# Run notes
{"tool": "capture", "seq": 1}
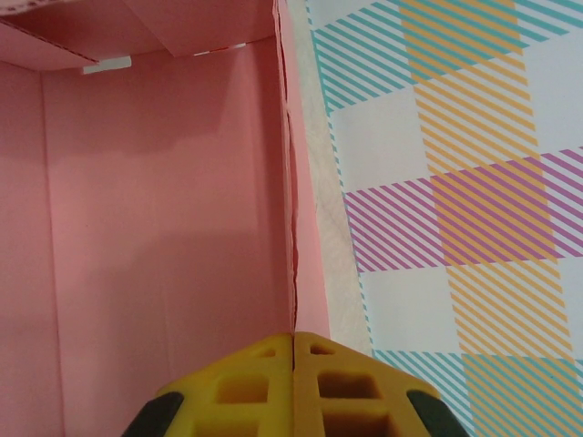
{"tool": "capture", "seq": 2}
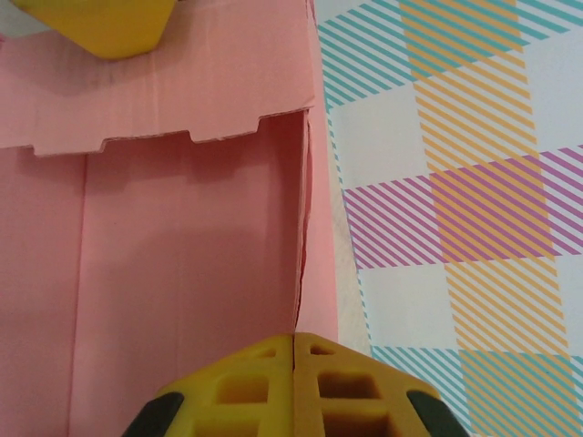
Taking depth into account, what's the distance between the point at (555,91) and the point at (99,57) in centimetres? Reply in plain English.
About 32.0 centimeters.
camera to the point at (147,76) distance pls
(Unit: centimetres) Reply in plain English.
About 9.9 centimeters from the camera.
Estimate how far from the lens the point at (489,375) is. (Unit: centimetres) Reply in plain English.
Looks like 33.5 centimeters.
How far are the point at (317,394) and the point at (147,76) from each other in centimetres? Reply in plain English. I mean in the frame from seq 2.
About 9.1 centimeters, straight-line.
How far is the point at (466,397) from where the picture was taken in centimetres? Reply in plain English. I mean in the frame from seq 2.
That's 34.9 centimeters.
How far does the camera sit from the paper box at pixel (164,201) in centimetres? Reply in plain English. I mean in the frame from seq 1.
It's roughly 14.8 centimeters from the lens.
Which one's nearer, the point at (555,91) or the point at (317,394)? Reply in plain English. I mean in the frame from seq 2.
The point at (317,394) is in front.
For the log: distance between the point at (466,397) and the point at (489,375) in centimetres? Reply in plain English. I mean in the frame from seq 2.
The distance is about 3.5 centimeters.
